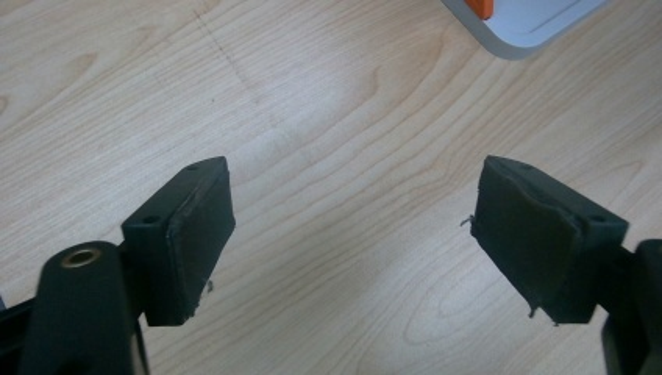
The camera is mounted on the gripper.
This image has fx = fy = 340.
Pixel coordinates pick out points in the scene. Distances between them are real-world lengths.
The distance from the point at (384, 332) to the point at (167, 339) is 10.5 cm.
Between the point at (384, 332) and the point at (506, 58), the one that comes first in depth is the point at (384, 332).
The point at (153, 142) sits 18.4 cm from the camera.
The real-world distance between the point at (111, 135) and the point at (506, 58) is approximately 23.7 cm.
The z-distance from the camera to the point at (167, 339) is 16.1 cm.
The distance of the point at (205, 319) from the point at (185, 125) is about 10.3 cm.
